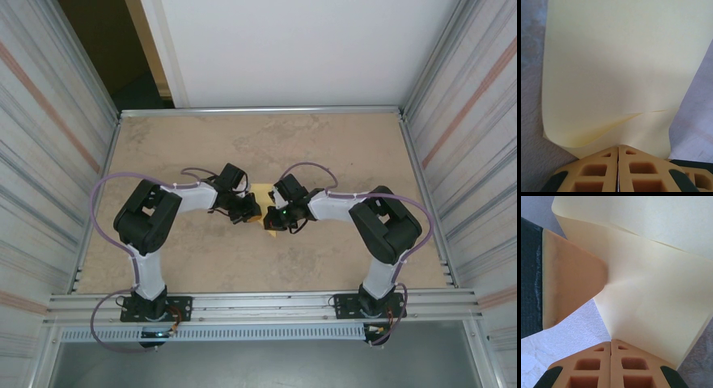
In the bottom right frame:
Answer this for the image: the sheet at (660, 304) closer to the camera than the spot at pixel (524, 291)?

no

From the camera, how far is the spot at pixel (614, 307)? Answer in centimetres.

Estimated at 8.8 cm.

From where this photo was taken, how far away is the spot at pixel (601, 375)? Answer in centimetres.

Roughly 5.8 cm.

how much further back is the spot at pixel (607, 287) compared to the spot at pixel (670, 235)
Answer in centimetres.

2.3 cm behind.

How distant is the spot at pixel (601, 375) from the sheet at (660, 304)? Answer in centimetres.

About 3.9 cm apart.

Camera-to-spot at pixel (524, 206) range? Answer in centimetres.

It's about 11.2 cm away.

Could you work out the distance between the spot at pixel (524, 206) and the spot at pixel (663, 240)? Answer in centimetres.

That's roughly 10.7 cm.

